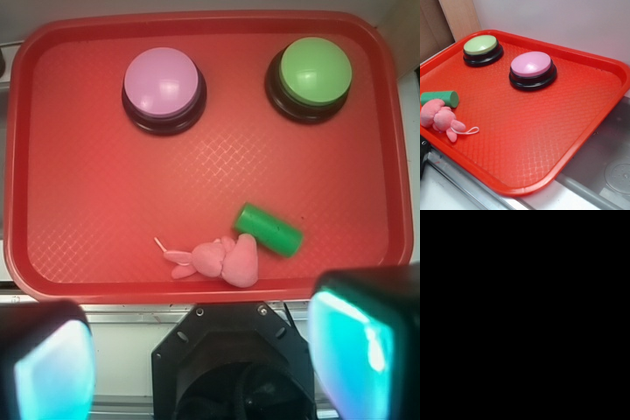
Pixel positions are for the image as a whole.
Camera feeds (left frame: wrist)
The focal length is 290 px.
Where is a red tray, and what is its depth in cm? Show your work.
Position in the image: (58, 175)
Edges: (5, 166), (404, 148)
Apparent size = sqrt((404 - 5)^2 + (166 - 148)^2) = 399 px
Real size ≈ 40.7 cm
Depth = focal length * real size / apparent size = 290 * 40.7 / 399 = 29.6 cm
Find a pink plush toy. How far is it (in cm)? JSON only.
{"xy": [222, 259], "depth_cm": 26.6}
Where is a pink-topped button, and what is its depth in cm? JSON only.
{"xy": [163, 90], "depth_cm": 26.8}
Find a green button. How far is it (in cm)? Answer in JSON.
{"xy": [313, 77], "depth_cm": 26.4}
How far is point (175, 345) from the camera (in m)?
0.277
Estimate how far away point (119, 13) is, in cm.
28.9
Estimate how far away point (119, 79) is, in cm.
30.2
